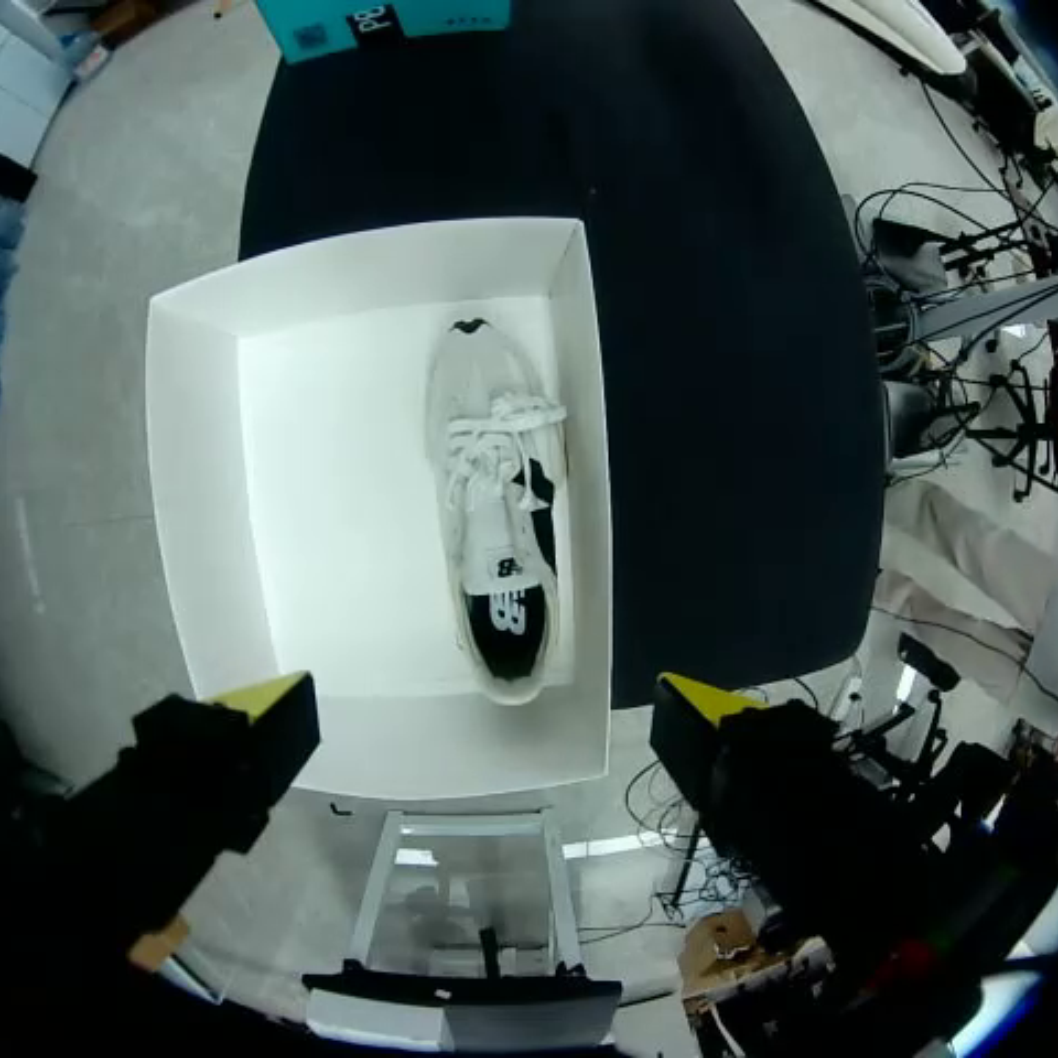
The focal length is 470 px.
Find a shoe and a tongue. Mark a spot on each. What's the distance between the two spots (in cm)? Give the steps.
Shoe: at (492, 419), depth ≈ 32.0 cm
Tongue: at (492, 571), depth ≈ 31.0 cm
Offset across the image ≈ 10.5 cm
Depth offset = 32.0 - 31.0 = 1.0 cm
Straight-line distance = √(offset across the image² + depth offset²) = √(10.5² + 1.0²) = 10.5 cm
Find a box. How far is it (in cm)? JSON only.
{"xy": [296, 497], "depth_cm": 40.3}
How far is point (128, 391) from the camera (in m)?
1.15
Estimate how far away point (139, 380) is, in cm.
114.7
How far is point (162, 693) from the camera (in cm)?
130.2
